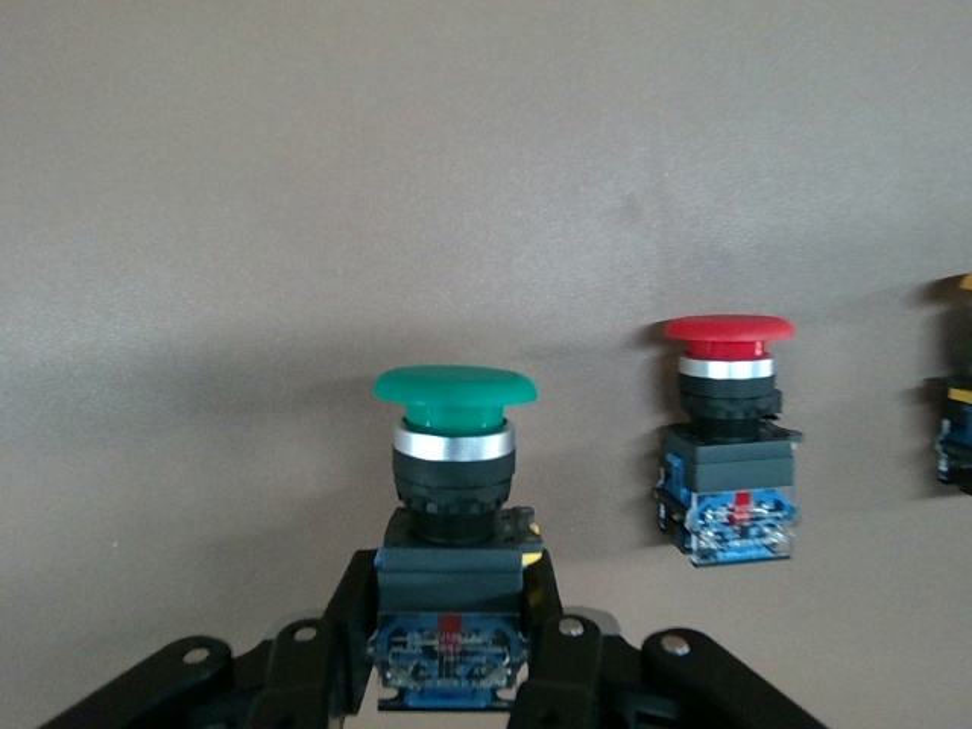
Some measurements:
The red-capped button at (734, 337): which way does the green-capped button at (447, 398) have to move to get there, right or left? right
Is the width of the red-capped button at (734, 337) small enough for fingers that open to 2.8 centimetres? Yes.
